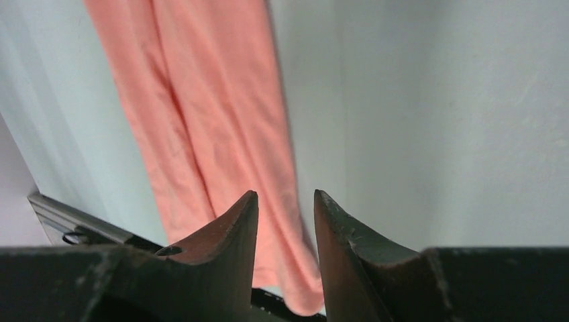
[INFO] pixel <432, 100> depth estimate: 0.173 m
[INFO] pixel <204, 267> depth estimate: 0.050 m
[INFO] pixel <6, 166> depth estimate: 0.626 m
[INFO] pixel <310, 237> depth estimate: 0.266 m
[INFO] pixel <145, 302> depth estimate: 0.035 m
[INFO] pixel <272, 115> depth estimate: 0.226 m
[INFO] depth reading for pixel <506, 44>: 0.148 m
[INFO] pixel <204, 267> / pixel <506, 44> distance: 0.179 m
